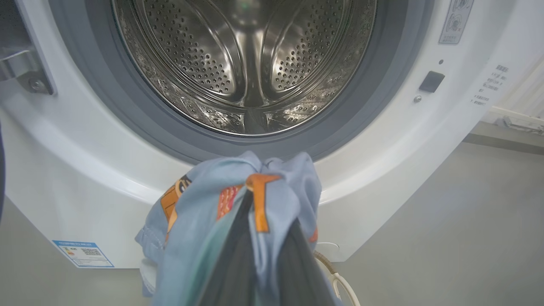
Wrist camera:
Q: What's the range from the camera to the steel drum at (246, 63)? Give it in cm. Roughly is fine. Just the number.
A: 48
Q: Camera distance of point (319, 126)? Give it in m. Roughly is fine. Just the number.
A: 0.28
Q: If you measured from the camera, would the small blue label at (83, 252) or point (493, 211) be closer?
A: small blue label at (83, 252)
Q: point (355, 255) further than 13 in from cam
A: Yes.
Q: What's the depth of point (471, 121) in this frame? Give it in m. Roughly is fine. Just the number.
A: 0.25
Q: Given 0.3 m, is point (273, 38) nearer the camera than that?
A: No.
